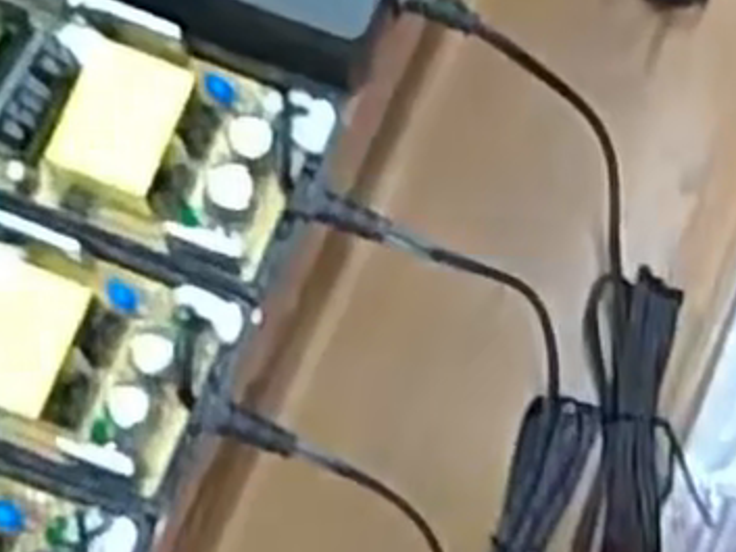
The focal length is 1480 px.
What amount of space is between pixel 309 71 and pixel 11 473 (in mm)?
110

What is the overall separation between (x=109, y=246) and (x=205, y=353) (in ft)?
0.101

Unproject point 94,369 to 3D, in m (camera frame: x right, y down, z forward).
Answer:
(-0.058, 0.020, 0.322)

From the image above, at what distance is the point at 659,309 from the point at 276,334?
0.095 m

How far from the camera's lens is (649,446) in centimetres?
35.4

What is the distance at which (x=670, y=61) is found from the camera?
0.399 metres

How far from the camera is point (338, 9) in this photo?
31.7cm

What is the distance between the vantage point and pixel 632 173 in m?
0.388

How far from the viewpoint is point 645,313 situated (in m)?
0.365

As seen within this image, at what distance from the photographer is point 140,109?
1.044ft

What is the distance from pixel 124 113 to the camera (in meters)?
0.318

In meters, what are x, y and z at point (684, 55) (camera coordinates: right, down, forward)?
(0.086, -0.060, 0.399)

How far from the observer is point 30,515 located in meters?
0.320

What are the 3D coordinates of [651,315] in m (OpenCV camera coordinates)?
(0.071, 0.010, 0.365)

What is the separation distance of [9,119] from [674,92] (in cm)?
17.6

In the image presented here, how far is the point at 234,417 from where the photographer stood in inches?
12.57
